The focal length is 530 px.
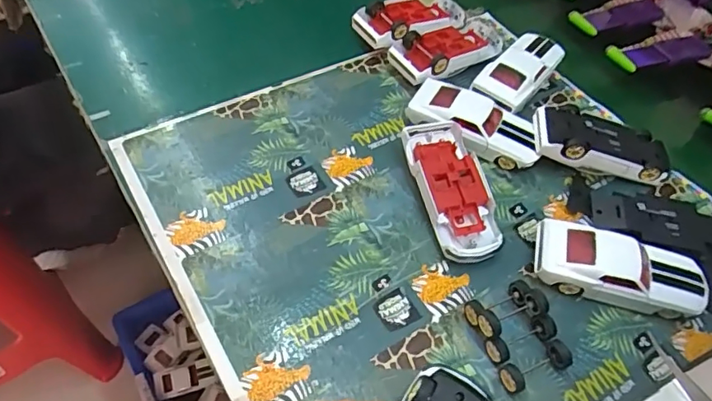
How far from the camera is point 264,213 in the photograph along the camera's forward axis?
17.63 inches

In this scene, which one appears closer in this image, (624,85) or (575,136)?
(575,136)

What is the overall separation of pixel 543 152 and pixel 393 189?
0.14m

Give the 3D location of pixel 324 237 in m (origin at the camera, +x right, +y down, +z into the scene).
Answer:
(-0.026, 0.031, 0.439)

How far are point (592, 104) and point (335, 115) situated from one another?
275mm

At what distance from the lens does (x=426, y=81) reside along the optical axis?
0.52 meters

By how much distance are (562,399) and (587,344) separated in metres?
0.05

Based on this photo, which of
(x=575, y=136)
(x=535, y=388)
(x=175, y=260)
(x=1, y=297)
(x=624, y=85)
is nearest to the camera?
(x=535, y=388)

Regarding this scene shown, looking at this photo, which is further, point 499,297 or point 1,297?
point 1,297

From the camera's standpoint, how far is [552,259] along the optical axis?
0.41m

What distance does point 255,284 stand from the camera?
409 mm

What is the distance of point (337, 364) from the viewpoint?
0.37 meters

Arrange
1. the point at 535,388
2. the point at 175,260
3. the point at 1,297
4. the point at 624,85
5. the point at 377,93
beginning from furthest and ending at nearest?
the point at 1,297 > the point at 624,85 > the point at 377,93 > the point at 175,260 > the point at 535,388

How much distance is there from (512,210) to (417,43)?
8.08 inches

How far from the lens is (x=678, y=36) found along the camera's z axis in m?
0.62

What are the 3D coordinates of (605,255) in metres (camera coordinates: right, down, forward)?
(0.191, 0.042, 0.409)

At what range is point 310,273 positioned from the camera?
417mm

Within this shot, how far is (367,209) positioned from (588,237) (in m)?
0.18

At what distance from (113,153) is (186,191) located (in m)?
0.08

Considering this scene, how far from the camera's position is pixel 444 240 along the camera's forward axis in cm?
43.2

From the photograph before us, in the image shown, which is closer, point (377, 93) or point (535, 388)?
point (535, 388)

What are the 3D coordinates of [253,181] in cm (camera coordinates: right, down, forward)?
(-9.0, -1.7, 46.8)

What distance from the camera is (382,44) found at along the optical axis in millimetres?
560
